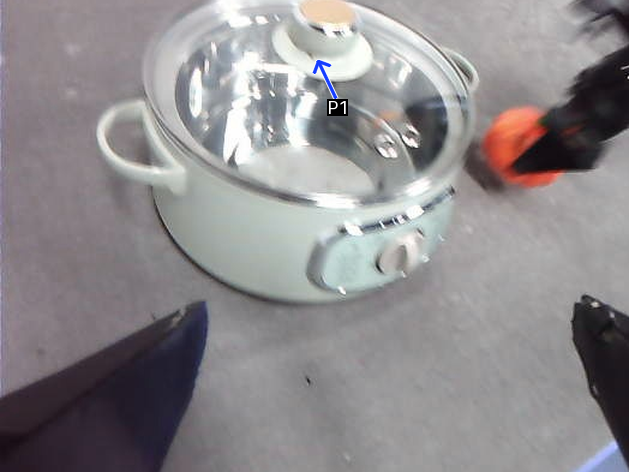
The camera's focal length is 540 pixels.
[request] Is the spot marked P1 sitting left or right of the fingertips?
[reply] left
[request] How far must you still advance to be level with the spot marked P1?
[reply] 26.5 centimeters
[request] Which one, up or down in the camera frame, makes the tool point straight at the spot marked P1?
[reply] up
